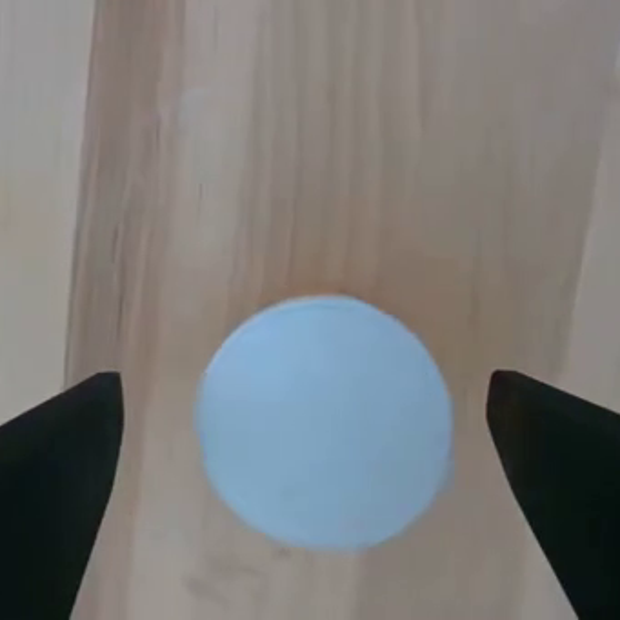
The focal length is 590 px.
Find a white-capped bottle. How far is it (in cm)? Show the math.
Pixel: (326, 419)
Endpoints: (195, 423), (451, 423)
Size in pixels = 451 - 195 = 256 px
True size ~ 4.4 cm
Depth = focal length * true size / size in pixels = 590 * 4.4 / 256 = 10.1 cm
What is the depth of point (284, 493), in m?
0.102
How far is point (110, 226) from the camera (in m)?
0.166
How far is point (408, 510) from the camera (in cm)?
10.1
